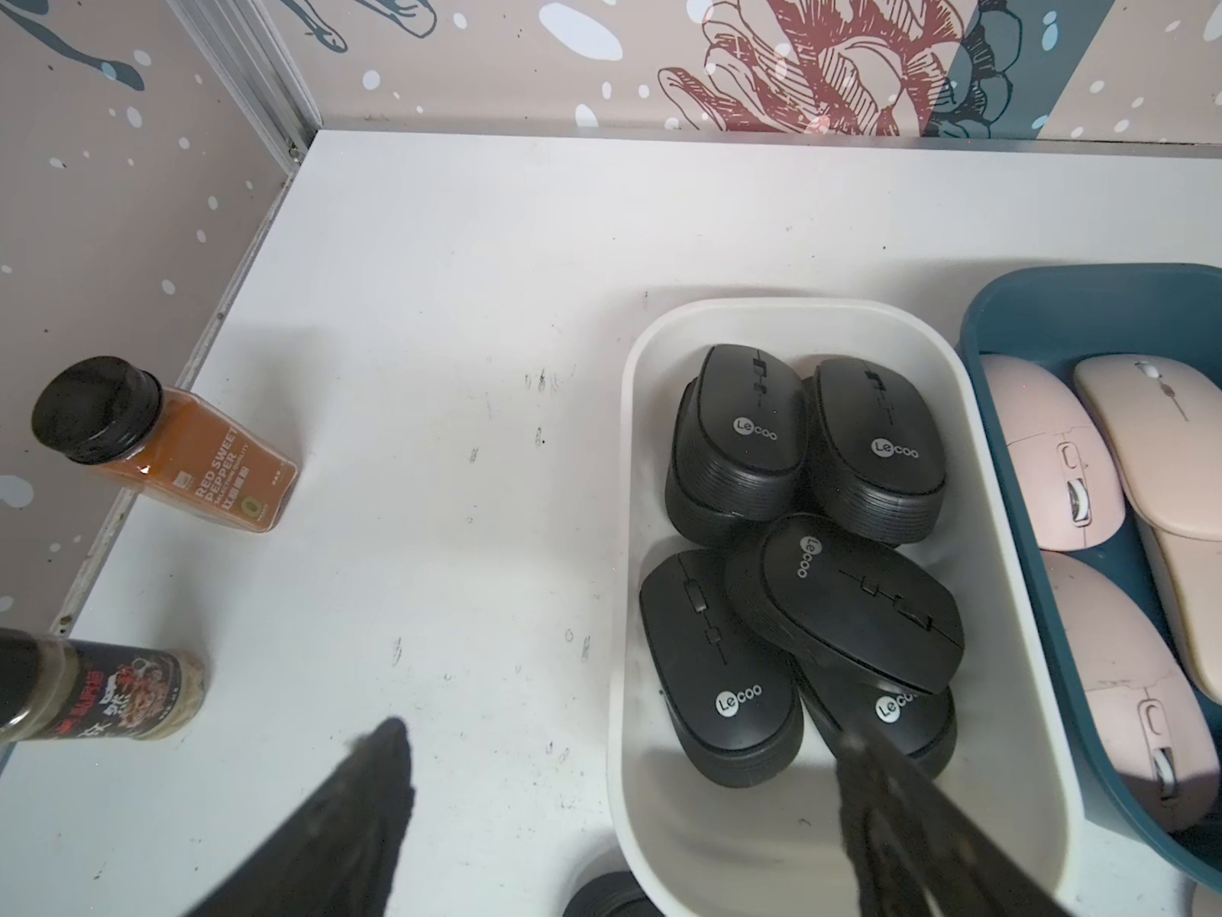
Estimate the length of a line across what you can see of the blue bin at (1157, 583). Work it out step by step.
Physical span ≈ 24.8 cm
Opposite edges: (1157, 264), (1157, 851)
Span in pixels = 851 - 264 = 587 px
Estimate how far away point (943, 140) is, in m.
0.42
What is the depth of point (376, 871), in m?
0.08
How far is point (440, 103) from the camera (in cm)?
45.5
